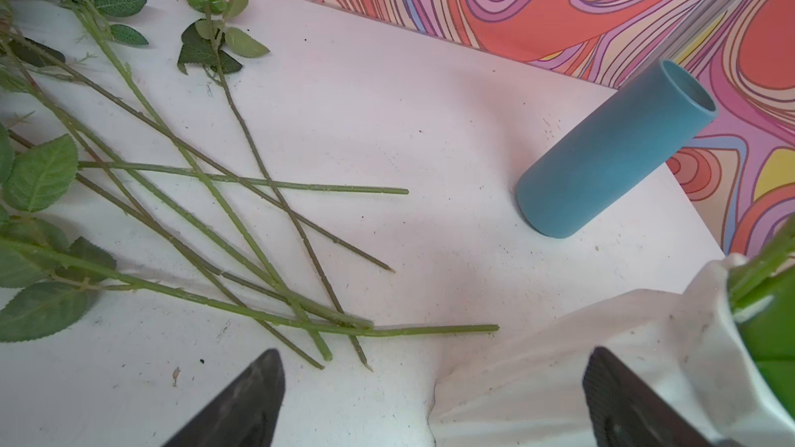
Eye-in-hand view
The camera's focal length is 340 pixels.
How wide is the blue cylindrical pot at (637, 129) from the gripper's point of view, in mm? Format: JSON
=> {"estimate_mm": 82}
